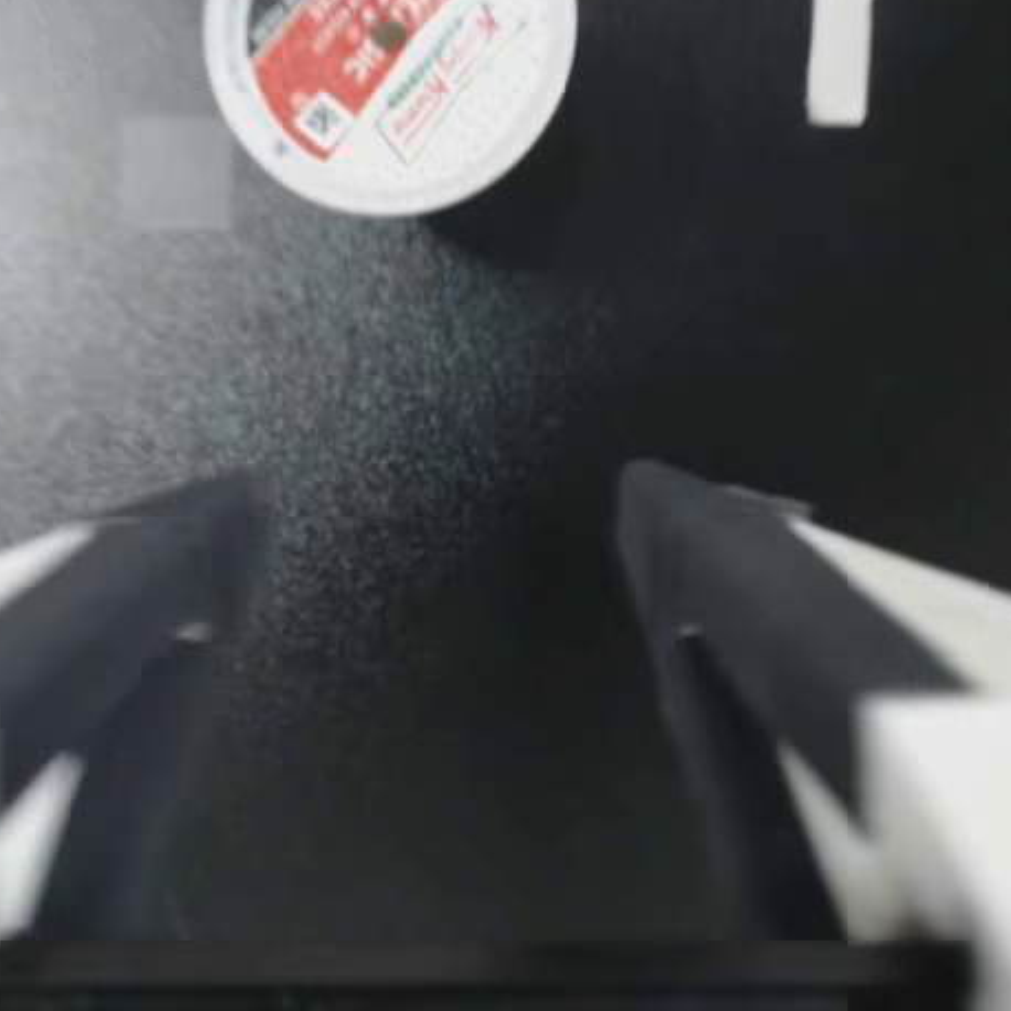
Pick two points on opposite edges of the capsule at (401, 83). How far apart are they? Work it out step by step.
True span ≈ 4.8 cm
Edge pixels: (213, 83), (566, 83)
Span in the image = 566 - 213 = 353 px
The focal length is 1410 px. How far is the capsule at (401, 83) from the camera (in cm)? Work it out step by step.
Distance = focal length · true span / span in the image = 1410 · 4.8 / 353 = 19.2 cm
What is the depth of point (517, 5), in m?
0.190
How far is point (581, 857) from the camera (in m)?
0.231
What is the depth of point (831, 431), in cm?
22.2
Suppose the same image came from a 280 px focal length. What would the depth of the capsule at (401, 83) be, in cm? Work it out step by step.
Distance = focal length · true span / span in the image = 280 · 4.8 / 353 = 3.8 cm
